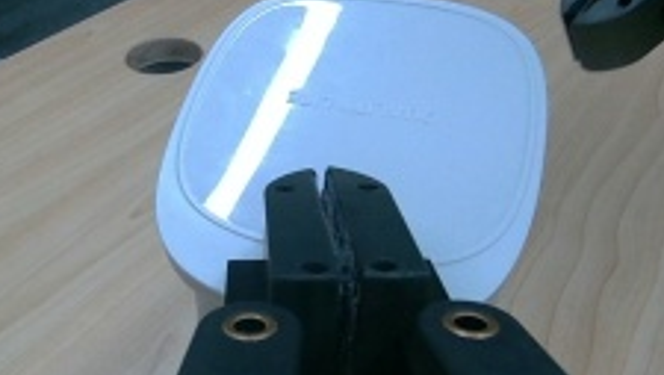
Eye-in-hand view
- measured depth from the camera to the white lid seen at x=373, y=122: 13.3 centimeters
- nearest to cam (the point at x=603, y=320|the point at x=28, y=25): the point at x=603, y=320
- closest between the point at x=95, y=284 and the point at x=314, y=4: the point at x=314, y=4
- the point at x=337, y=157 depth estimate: 12.8 centimeters
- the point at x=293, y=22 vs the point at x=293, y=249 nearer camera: the point at x=293, y=249
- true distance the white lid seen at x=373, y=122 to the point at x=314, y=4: 3.9 centimeters
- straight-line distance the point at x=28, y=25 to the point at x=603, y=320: 191.2 centimeters
